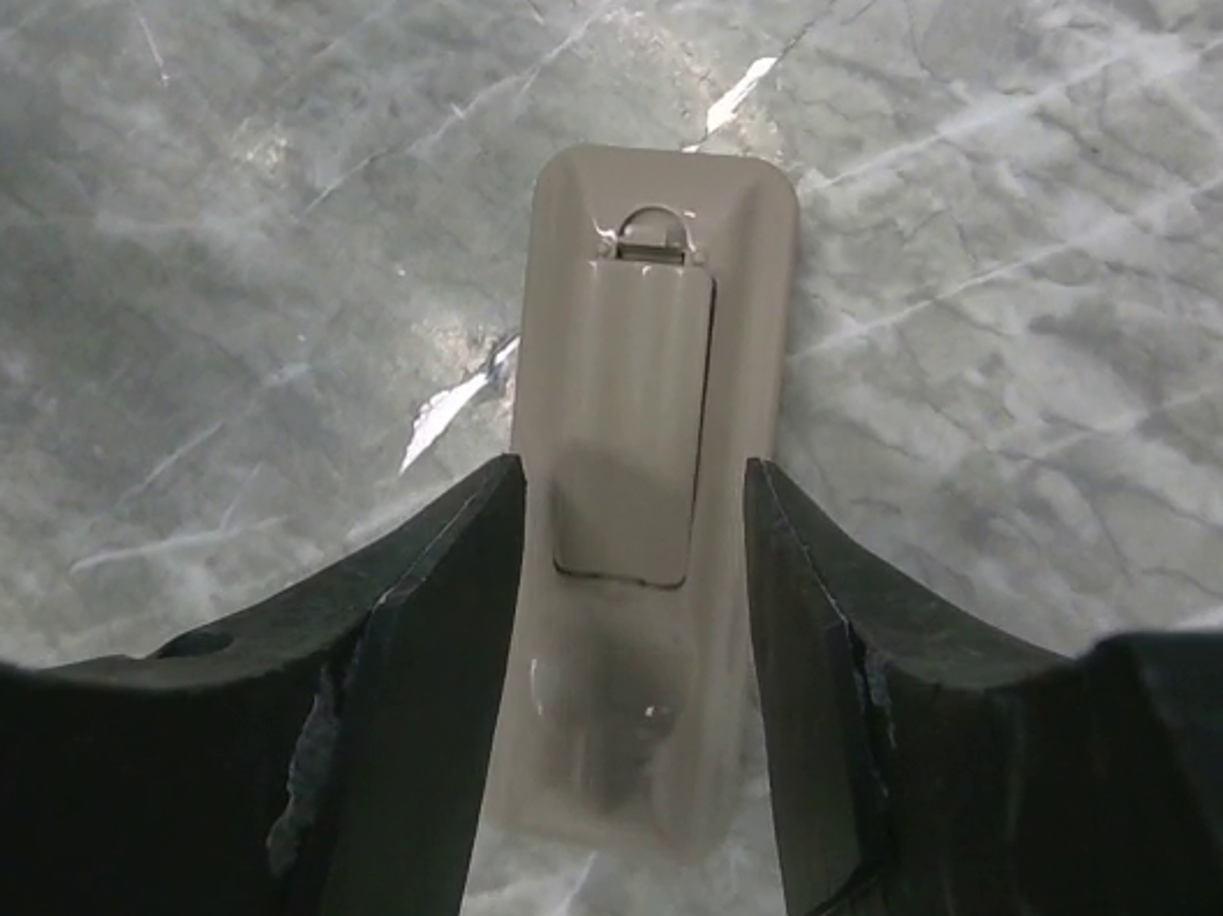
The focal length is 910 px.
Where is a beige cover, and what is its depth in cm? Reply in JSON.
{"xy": [662, 250], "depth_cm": 16.0}
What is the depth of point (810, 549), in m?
0.102
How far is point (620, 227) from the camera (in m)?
0.160
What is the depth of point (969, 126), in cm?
17.3
